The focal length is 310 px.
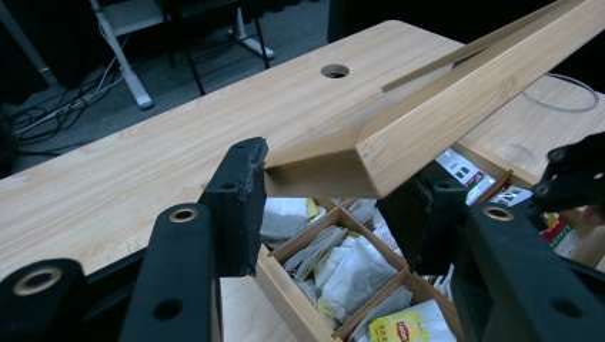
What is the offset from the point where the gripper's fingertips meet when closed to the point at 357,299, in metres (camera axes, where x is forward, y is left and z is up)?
(0.107, -0.029, -0.089)

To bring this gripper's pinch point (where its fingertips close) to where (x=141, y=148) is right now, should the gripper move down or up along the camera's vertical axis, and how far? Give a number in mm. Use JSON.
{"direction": "up", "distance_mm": 33}

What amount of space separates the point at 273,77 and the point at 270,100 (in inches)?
2.69

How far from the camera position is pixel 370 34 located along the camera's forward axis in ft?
2.082

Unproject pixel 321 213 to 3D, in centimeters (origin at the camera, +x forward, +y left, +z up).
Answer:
(26.5, -1.6, -3.6)

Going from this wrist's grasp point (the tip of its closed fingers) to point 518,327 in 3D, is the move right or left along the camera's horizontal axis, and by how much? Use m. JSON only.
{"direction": "right", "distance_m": 0.025}

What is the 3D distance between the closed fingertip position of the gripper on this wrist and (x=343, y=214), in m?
0.144

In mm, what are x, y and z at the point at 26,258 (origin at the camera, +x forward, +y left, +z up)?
(314, 282, -89)

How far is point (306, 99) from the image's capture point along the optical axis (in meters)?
0.486

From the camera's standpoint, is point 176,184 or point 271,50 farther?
point 271,50

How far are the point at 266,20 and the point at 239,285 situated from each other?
8.190 ft

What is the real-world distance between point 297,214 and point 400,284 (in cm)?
9.6

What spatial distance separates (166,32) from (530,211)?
7.629ft

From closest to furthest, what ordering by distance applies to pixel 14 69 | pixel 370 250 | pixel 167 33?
1. pixel 370 250
2. pixel 14 69
3. pixel 167 33

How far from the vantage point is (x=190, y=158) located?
0.404 metres

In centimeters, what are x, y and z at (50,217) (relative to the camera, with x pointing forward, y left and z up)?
(34.9, 28.6, -5.2)

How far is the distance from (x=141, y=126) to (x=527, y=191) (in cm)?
47.6

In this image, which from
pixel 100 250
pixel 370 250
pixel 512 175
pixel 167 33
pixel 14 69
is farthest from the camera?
pixel 167 33

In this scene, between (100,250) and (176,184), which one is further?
(176,184)

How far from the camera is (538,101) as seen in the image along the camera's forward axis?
1.496ft

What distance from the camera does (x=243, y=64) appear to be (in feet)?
6.368

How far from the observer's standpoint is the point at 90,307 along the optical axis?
0.206ft

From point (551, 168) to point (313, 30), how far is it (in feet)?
7.632

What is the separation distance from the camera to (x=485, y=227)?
0.068 m

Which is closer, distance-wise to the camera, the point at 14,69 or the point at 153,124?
the point at 153,124

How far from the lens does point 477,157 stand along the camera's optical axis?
0.286m

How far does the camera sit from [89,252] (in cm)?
31.5
